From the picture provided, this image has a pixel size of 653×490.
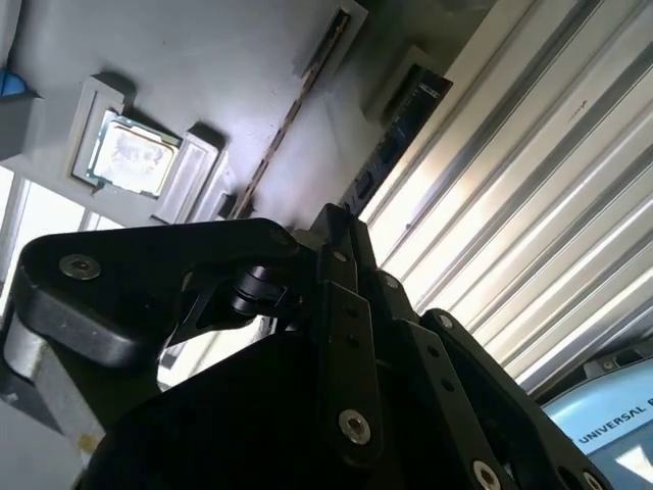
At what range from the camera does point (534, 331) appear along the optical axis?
0.866 ft

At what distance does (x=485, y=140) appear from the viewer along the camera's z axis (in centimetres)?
20.5

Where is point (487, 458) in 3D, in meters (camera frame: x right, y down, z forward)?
(0.026, 0.035, 0.065)

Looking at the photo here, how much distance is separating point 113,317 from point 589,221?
24.4cm

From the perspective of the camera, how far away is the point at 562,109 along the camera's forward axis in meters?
0.20

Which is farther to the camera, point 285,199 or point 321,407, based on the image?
point 285,199

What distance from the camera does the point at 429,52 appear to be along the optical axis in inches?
7.06

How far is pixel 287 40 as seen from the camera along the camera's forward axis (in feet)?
0.58

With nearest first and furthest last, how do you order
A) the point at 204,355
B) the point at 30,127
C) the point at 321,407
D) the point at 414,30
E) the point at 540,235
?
the point at 321,407
the point at 414,30
the point at 30,127
the point at 540,235
the point at 204,355

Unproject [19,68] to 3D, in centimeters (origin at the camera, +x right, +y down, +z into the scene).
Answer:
(-14.1, -8.1, 18.3)

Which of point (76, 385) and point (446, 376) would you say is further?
point (446, 376)

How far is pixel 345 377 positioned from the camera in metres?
0.07

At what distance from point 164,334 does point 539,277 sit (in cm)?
23.5

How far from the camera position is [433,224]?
0.23 m

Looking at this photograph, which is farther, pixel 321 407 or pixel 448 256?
pixel 448 256

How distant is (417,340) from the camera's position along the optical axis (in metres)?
0.09

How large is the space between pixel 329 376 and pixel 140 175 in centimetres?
17.2

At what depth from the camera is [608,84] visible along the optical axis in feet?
0.62

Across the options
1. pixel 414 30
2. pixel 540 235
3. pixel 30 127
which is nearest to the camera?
pixel 414 30

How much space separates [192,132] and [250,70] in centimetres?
3.9

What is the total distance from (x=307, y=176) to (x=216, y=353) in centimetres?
14.8

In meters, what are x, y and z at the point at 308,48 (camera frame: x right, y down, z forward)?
(-0.008, -0.086, 0.177)

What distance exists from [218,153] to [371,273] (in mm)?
115
